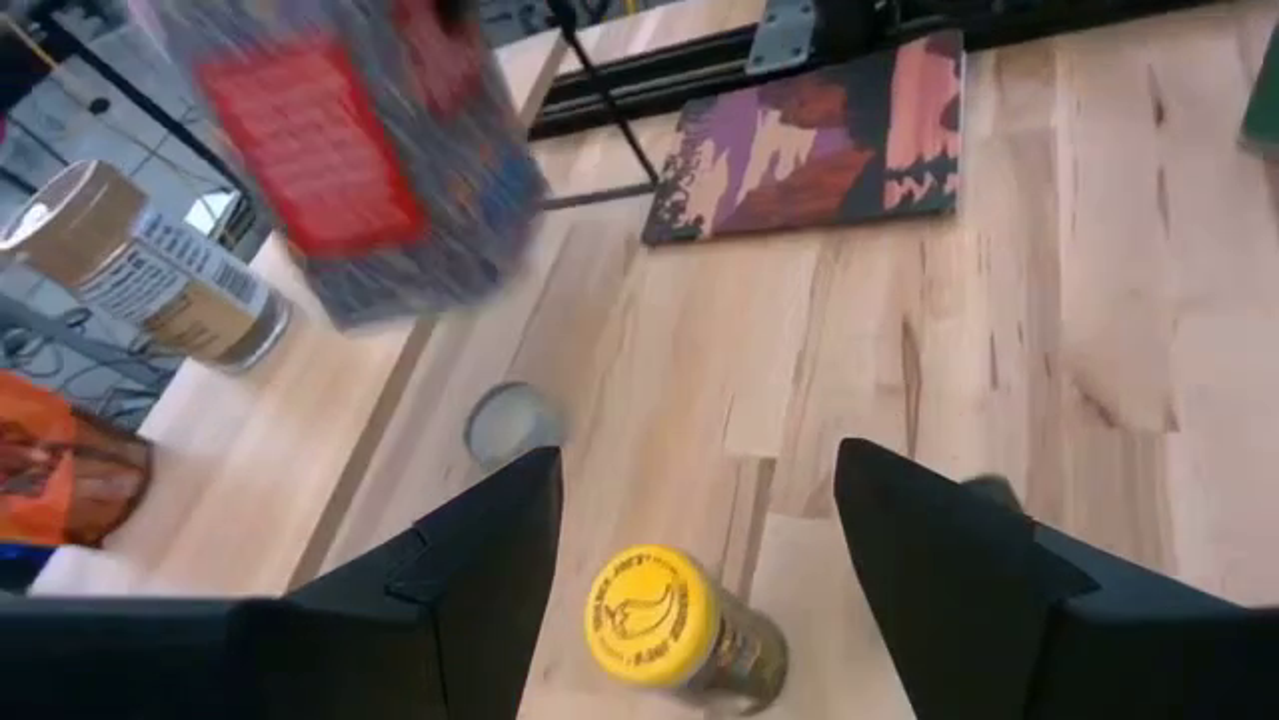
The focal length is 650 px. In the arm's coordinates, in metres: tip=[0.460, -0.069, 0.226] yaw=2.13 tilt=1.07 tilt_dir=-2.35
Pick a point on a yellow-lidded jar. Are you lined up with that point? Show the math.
Yellow-lidded jar: at (660, 625)
Going straight down, the gripper lands at: (876, 717)
Error right in the image: about -0.054 m
Error up in the image: about 0.015 m
Image right, in the arm's axes = (cos(yaw), sin(yaw)) = (cos(2.13), sin(2.13)) = (-0.531, 0.848)
Image up, in the arm's axes = (-sin(yaw), cos(yaw)) = (-0.848, -0.531)
Move = error right * image right + error up * image up = -0.054 * (-0.531, 0.848) + 0.015 * (-0.848, -0.531) = (0.016, -0.054) m
Goal = tip + move = (0.460, -0.069) + (0.016, -0.054) = (0.476, -0.123) m
Length of the move = sqrt(0.016^2 + (-0.054)^2) = 0.056 m
Lined up (within 0.02 m)? 0.056 >= 0.02, so no
